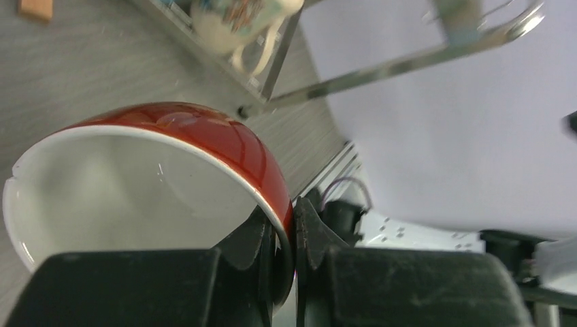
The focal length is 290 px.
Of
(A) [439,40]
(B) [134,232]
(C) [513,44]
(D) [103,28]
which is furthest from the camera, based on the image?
(A) [439,40]

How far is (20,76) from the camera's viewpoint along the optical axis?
30.4cm

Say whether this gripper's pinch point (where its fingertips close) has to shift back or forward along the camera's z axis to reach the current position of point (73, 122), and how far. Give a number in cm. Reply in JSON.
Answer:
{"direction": "forward", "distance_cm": 18.7}

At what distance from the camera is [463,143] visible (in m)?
0.65

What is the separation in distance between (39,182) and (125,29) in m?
0.35

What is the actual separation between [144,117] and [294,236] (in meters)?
0.07

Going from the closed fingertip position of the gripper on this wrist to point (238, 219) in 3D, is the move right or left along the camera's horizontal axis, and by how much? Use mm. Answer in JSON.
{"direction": "left", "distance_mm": 26}

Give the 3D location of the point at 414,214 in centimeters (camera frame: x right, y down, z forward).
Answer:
(35.7, 13.9, 82.8)

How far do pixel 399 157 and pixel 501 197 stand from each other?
0.24 m

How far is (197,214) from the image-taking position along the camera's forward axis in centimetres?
17.6

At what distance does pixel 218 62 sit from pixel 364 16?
15.15 inches

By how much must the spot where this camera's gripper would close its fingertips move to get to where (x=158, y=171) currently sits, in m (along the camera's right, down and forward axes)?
(-0.071, -0.015, 0.016)

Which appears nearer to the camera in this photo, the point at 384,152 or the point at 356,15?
the point at 356,15

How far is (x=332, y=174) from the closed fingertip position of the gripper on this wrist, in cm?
59.8

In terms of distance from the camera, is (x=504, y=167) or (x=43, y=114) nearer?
(x=43, y=114)

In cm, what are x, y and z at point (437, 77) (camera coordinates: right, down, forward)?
(31.5, -18.5, 61.5)

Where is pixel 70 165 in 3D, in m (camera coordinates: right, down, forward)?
(-0.096, 0.000, 0.128)

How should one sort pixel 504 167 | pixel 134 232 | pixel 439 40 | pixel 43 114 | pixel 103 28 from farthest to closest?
pixel 504 167
pixel 439 40
pixel 103 28
pixel 43 114
pixel 134 232

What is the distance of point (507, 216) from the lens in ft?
2.25

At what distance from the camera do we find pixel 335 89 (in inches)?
16.06

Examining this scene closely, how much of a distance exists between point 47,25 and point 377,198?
2.629ft

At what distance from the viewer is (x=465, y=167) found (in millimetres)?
680

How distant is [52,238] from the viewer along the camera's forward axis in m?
0.13

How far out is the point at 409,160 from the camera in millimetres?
748

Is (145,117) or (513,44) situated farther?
(513,44)

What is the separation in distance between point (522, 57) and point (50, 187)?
69.2 cm

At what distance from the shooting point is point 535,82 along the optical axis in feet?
1.75
